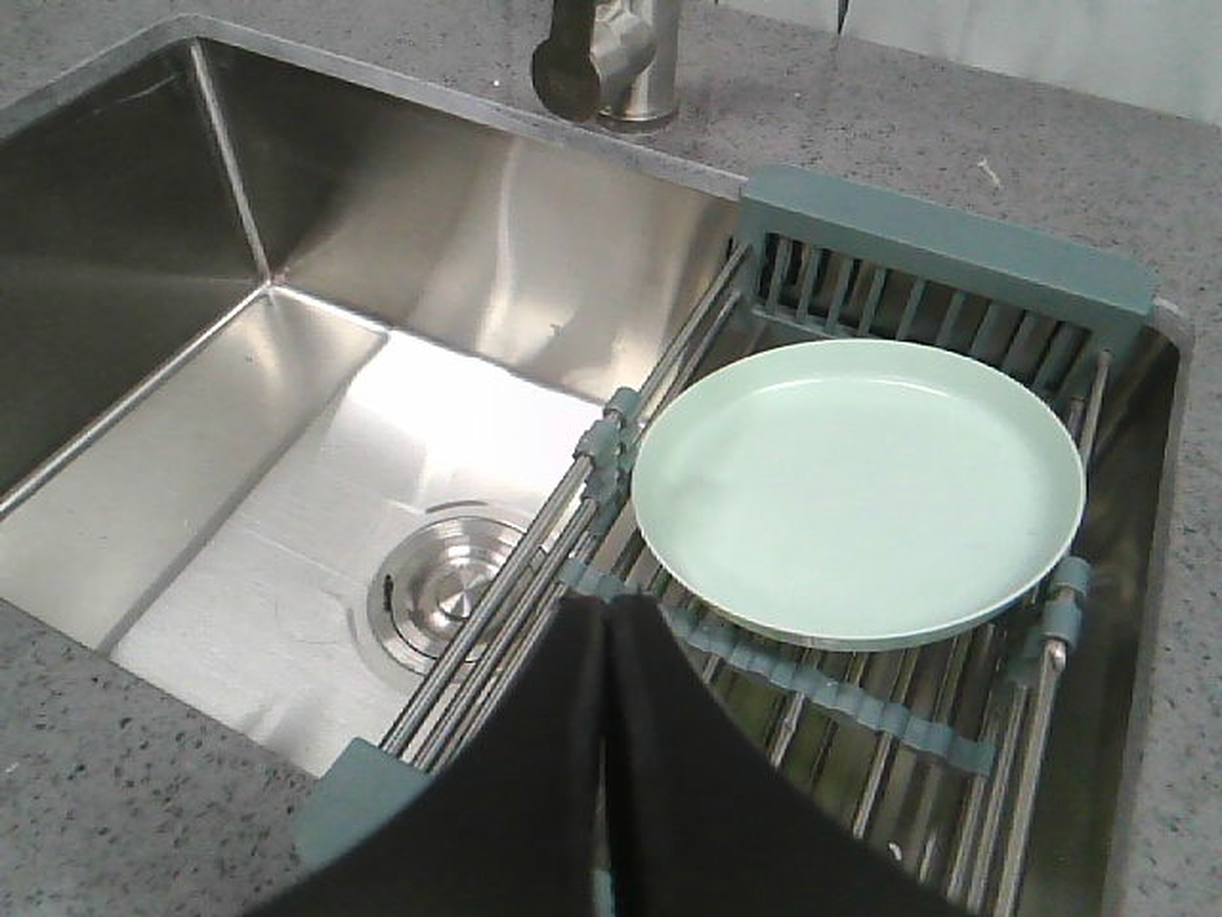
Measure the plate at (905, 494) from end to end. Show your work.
True span ≈ 17.7 cm
Opposite edges: (632, 494), (1083, 494)
Span in the image = 1083 − 632 = 451 px
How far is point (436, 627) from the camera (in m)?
0.546
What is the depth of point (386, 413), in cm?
64.3
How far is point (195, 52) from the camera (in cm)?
59.1
